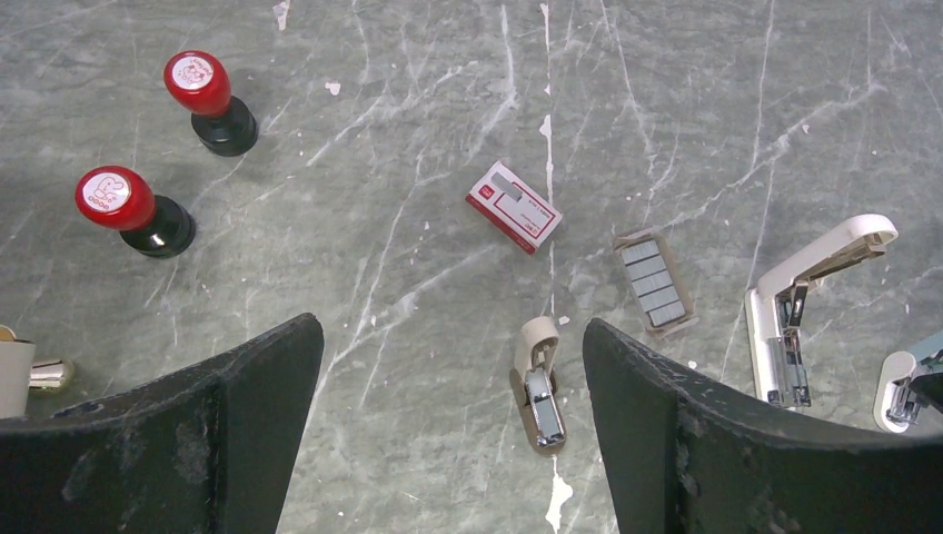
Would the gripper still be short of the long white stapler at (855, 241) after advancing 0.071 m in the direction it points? Yes.
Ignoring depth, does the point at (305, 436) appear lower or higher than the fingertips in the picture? Lower.
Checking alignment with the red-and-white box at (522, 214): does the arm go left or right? Right.
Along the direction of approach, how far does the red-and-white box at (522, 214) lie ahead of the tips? 187 mm.
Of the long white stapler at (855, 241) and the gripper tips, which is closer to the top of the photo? The long white stapler at (855, 241).
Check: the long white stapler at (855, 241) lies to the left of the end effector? No.
